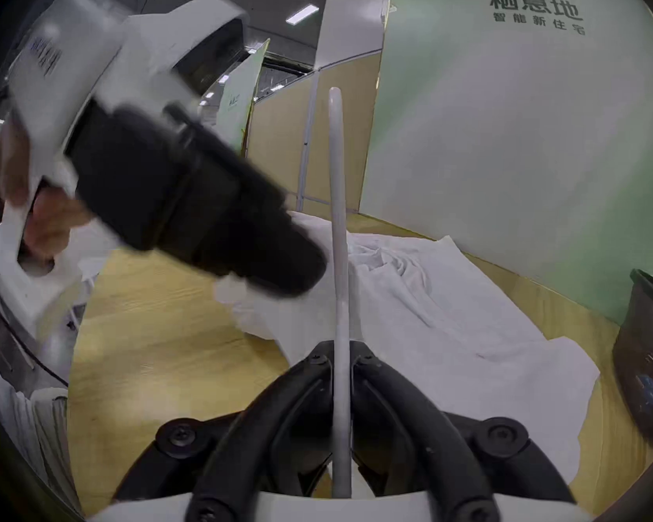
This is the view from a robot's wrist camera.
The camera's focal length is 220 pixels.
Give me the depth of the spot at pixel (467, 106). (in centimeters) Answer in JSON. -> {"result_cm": 42.7}
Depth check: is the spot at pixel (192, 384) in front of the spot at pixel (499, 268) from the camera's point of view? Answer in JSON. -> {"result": true}
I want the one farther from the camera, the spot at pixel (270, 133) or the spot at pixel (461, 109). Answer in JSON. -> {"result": "spot at pixel (270, 133)"}
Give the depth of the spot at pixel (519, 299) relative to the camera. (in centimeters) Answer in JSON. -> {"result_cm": 32.4}
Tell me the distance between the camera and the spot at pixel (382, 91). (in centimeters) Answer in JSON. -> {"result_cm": 61.8}
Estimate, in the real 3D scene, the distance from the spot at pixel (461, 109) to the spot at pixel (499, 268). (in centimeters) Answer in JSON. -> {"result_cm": 44.8}
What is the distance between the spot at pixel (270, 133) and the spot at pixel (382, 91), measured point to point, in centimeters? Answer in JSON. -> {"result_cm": 92.3}
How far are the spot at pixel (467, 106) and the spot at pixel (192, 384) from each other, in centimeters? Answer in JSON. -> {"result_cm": 78.3}
